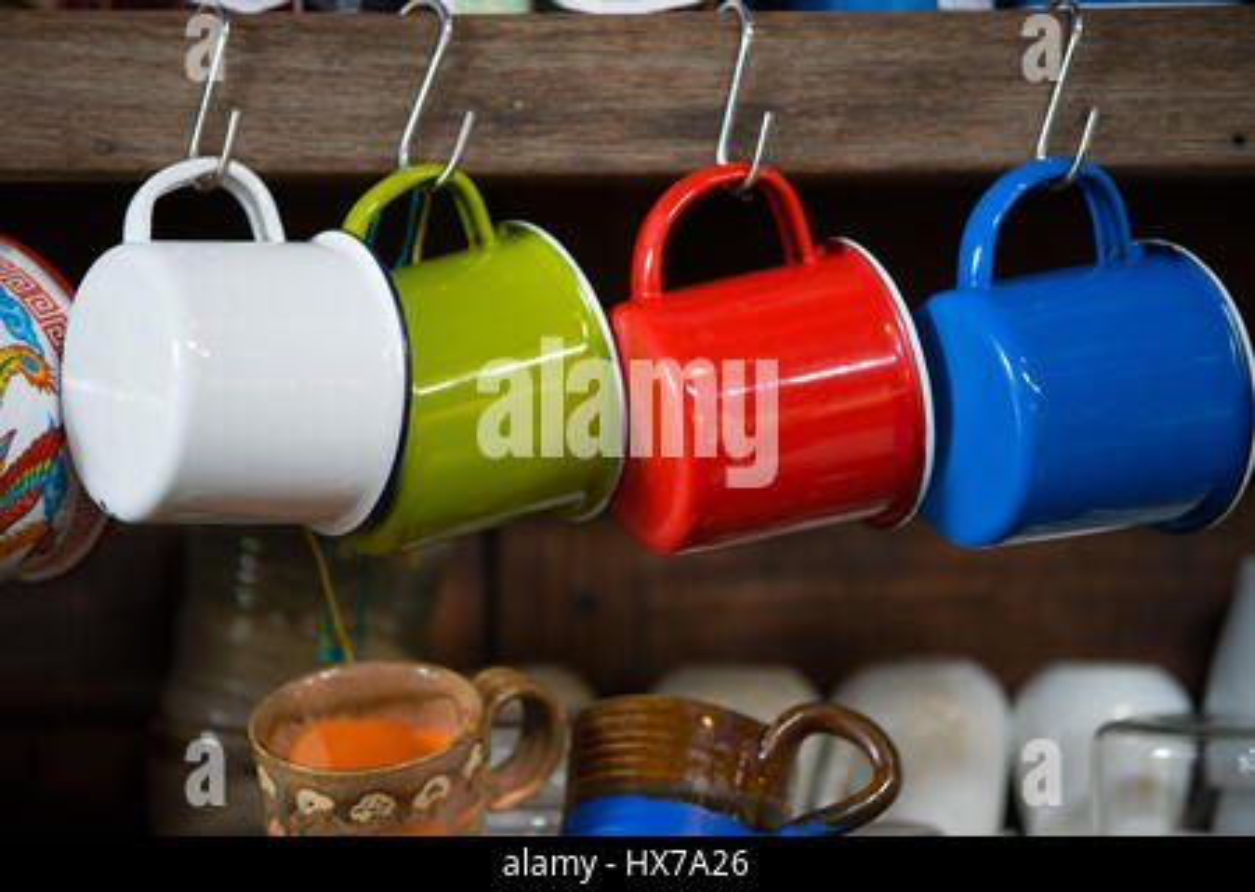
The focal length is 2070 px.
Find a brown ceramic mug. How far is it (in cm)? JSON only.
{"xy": [709, 770], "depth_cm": 65.5}
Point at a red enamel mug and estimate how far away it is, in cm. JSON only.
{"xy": [768, 388], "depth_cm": 59.8}
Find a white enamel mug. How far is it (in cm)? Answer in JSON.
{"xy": [235, 372], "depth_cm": 57.0}
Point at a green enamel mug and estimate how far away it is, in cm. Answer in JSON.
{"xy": [495, 380], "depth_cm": 59.4}
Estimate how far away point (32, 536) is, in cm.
63.4
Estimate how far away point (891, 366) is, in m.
0.610
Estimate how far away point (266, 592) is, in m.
0.780
